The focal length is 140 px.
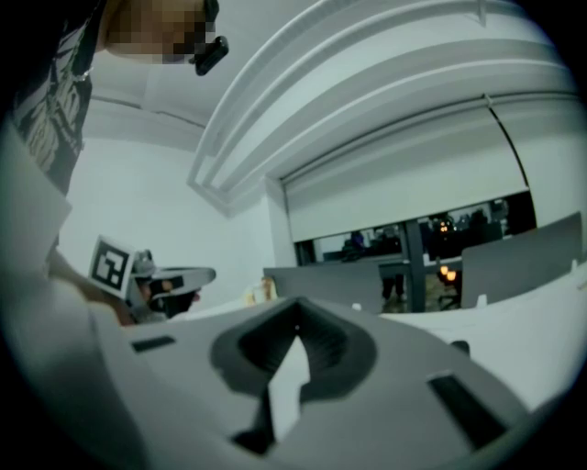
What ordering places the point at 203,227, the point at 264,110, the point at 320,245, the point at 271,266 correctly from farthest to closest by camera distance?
the point at 203,227, the point at 320,245, the point at 271,266, the point at 264,110

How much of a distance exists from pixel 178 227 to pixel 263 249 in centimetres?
96.8

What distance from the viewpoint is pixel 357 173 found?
2.744 ft

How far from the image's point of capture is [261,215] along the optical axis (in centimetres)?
117.0

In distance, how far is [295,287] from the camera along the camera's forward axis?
81.4 centimetres

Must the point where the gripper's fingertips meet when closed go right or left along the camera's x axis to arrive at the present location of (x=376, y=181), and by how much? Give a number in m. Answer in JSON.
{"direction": "right", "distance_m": 0.499}

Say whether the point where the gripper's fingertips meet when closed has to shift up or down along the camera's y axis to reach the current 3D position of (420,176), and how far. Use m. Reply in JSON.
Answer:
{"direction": "up", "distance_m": 0.366}

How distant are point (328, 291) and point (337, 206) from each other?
0.57m

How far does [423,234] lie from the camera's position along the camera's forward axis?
634 mm

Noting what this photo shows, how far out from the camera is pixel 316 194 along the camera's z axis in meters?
1.05

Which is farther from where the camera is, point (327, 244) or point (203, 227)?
point (203, 227)

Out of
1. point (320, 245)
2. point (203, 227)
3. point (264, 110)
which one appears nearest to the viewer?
point (264, 110)

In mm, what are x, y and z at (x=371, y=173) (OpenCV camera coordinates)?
(470, -378, 778)

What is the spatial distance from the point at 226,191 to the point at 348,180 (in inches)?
60.25

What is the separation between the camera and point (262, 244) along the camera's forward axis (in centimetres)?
116.2

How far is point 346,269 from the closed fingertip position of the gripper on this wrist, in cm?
56.6

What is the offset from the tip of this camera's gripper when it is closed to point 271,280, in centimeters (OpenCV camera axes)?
(-17.1, 28.6, 82.8)

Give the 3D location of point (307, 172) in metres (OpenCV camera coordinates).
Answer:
(0.089, -0.506, 1.099)

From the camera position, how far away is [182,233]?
1.19 m

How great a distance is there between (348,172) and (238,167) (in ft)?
3.49

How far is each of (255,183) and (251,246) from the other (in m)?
0.61

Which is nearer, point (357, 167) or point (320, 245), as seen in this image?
point (357, 167)

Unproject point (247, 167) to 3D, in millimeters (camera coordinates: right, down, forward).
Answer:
(-502, -653, 1268)

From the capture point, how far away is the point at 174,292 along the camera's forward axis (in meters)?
0.15

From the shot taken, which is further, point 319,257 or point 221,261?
point 221,261

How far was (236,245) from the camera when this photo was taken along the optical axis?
1530 millimetres

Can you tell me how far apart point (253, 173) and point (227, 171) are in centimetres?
45.0
